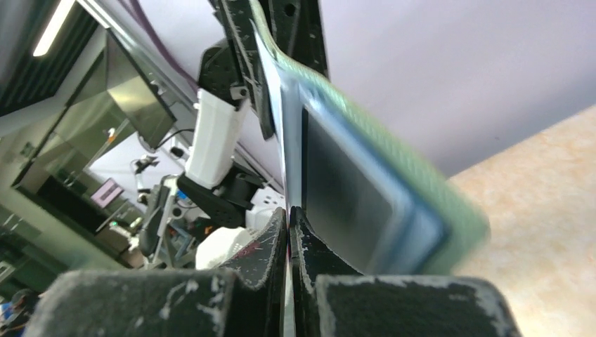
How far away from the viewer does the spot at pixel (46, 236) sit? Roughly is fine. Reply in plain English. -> The camera is separated from the spot at pixel (46, 236) by 452 cm.
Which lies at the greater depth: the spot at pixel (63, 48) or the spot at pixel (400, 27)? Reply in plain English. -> Of the spot at pixel (63, 48) and the spot at pixel (400, 27), the more remote from the camera is the spot at pixel (63, 48).
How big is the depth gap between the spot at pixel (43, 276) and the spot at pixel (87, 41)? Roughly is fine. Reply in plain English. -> The depth offset of the spot at pixel (43, 276) relative to the spot at pixel (87, 41) is 79 cm.
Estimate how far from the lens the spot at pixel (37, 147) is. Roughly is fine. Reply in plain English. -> The estimated depth of the spot at pixel (37, 147) from the camera is 427 cm.
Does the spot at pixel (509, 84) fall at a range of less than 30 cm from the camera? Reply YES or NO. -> NO
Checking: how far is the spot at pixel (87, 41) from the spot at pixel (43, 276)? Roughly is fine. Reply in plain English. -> As the crow flies, the spot at pixel (87, 41) to the spot at pixel (43, 276) is 348 cm.
